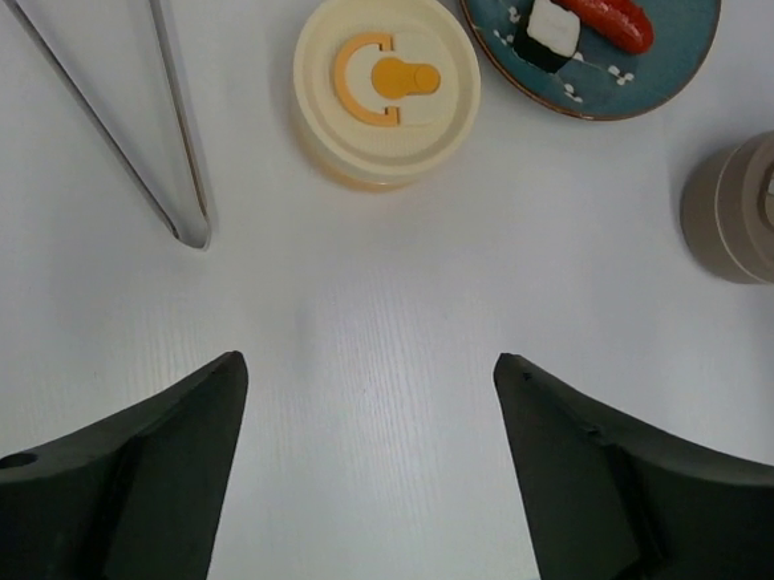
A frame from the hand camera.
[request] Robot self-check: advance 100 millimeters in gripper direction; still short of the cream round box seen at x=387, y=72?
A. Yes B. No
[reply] A
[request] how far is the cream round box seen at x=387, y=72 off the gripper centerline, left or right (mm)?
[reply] Right: 4 millimeters
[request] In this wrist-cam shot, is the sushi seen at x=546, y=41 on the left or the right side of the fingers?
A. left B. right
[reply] B
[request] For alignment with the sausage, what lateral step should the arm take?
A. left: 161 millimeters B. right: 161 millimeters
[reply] B
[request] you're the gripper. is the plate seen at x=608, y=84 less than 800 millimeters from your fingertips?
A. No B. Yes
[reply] B
